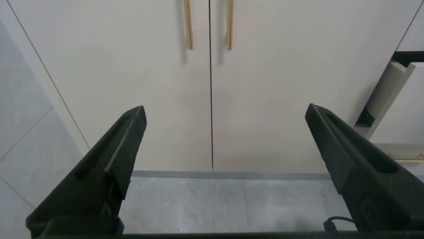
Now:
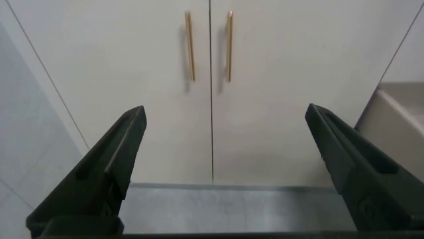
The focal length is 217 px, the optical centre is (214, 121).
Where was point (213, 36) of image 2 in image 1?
out of view
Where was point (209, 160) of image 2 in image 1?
[208, 144]
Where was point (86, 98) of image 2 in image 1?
[76, 74]
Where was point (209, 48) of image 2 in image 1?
[208, 14]
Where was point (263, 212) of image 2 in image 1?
[265, 202]
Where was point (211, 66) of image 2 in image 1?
[210, 34]
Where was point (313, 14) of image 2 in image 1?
out of view
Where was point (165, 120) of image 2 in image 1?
[162, 99]
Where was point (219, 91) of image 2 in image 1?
[219, 65]
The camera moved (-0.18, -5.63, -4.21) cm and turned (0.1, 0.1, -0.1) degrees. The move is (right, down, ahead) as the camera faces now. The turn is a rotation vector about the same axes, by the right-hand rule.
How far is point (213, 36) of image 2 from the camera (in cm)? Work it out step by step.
Match in image 1: out of view, so can't triangulate
Depth by eye ~ 46.4 cm
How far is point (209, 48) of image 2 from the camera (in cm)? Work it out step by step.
Match in image 1: (208, 14)
Lens distortion: small
Corrected for the turn = (208, 14) rotated by (-0.1, -0.1, 0.1) degrees = (208, 14)
Shift in y = 14 - 48 = -34 px
Pixels from centre = 14 - 121 = -107 px
Depth = (focal length * move down - pixels from centre * move ahead) / shift = (217 * (-5.63) - (-107) * (-4.21)) / (-34) = (-1221.71 - 450.47) / (-34) = -1672.18 / (-34) = 49.2 cm
